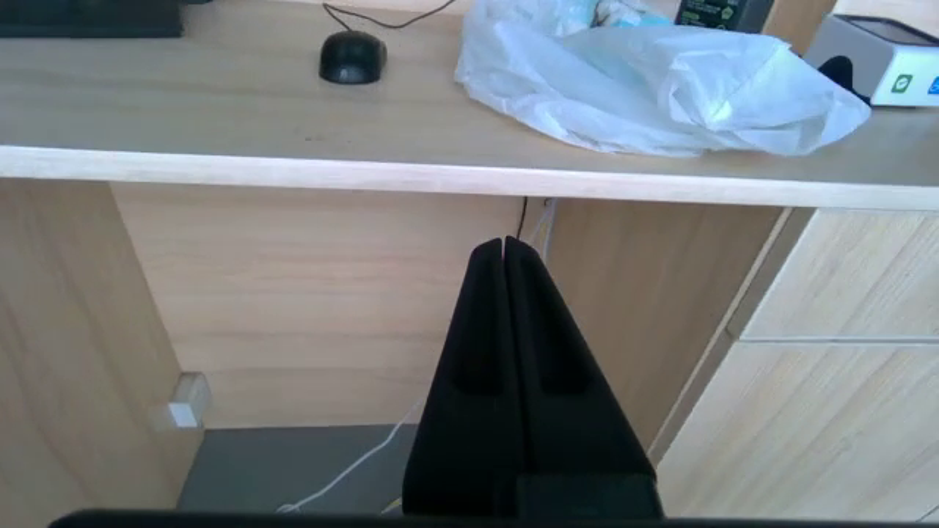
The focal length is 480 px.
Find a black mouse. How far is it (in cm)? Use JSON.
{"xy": [354, 53], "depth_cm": 39.3}
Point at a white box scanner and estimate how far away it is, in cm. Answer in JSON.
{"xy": [875, 53], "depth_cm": 45.0}
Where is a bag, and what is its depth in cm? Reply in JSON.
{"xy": [669, 90], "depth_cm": 30.2}
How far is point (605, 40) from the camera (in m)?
0.336
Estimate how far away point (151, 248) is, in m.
0.824
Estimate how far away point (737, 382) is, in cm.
44.8
